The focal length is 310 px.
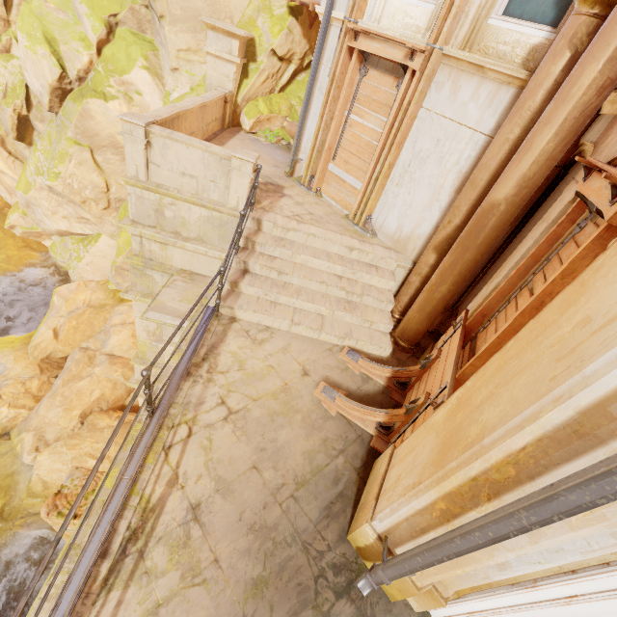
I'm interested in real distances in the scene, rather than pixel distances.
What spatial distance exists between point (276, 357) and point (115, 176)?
38.8ft

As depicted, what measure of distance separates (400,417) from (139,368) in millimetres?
8900

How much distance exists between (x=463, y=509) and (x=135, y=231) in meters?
7.49

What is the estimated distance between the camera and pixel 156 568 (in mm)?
3014

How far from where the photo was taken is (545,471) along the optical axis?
187 centimetres

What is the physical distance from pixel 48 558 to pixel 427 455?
3.06 meters

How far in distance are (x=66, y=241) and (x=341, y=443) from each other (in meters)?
17.6

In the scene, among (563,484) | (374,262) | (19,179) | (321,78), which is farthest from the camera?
(19,179)

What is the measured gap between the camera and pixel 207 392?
4.51 meters

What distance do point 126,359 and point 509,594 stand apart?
12669mm

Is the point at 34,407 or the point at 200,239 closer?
the point at 200,239

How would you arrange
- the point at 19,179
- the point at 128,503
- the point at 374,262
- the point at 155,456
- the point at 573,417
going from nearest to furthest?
the point at 573,417
the point at 128,503
the point at 155,456
the point at 374,262
the point at 19,179

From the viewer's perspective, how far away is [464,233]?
502cm

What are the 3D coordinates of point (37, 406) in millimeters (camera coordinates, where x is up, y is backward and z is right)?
(-3311, -10438, -9182)

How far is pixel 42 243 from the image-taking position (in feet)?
53.6

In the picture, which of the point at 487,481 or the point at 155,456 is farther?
the point at 155,456

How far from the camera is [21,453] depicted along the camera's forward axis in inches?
372

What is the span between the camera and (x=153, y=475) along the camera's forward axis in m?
3.57

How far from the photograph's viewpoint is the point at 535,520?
1.68 metres

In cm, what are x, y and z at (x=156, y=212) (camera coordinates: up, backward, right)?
(210, -674, -332)

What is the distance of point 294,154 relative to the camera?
8531mm

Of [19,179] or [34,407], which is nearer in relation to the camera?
[34,407]

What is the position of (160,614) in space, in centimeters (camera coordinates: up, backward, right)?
(-278, -280, -134)
